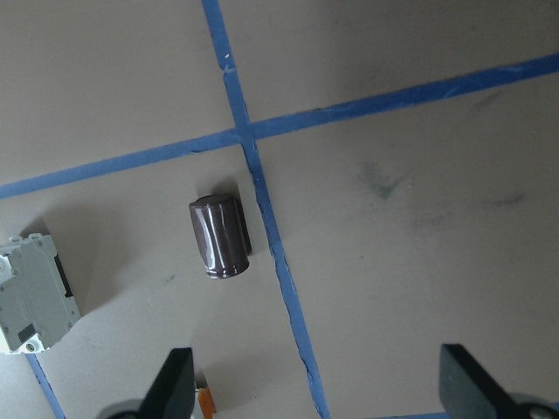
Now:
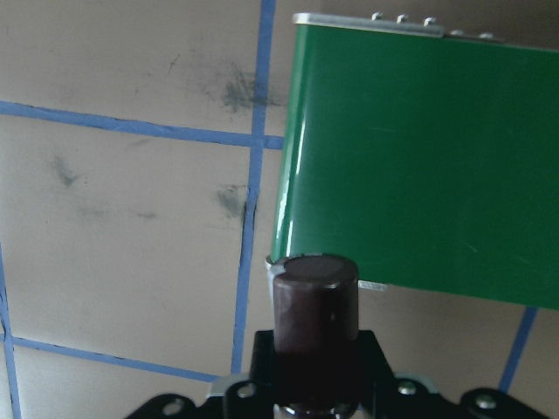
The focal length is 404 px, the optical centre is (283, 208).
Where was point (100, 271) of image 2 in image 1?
[447, 300]
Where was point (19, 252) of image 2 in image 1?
[328, 309]
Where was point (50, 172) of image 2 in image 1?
[357, 188]
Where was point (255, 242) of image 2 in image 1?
out of view
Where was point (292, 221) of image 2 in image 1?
out of view
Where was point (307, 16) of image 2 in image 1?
out of view
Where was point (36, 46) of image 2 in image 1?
[315, 25]
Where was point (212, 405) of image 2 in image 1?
on the gripper
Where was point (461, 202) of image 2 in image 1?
out of view
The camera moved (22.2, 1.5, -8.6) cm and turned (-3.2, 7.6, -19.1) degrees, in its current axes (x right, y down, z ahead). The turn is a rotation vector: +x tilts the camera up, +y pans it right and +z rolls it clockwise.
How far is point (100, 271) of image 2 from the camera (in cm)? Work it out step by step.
Match in image 1: (447, 300)
Lens distortion: small
With the camera's turn undone = (447, 300) rotated by (3.2, -7.6, 19.1) degrees = (354, 311)
Parallax in x = 354 - 100 = 254 px
Pixels from centre = 354 - 283 = 71 px
Depth = (focal length × move right - pixels from centre × move ahead) / parallax = (404 × 22.2 - 71 × (-8.6)) / 254 = (8968.8 - (-610.6)) / 254 = 9579.4 / 254 = 37.7 cm
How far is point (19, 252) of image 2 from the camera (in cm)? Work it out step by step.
Match in image 1: (328, 309)
Lens distortion: small
With the camera's turn undone = (328, 309) rotated by (3.2, -7.6, 19.1) degrees = (244, 286)
Parallax in x = 244 - 19 = 225 px
Pixels from centre = 244 - 283 = -39 px
Depth = (focal length × move right - pixels from centre × move ahead) / parallax = (404 × 22.2 - (-39) × (-8.6)) / 225 = (8968.8 - 335.4) / 225 = 8633.4 / 225 = 38.4 cm
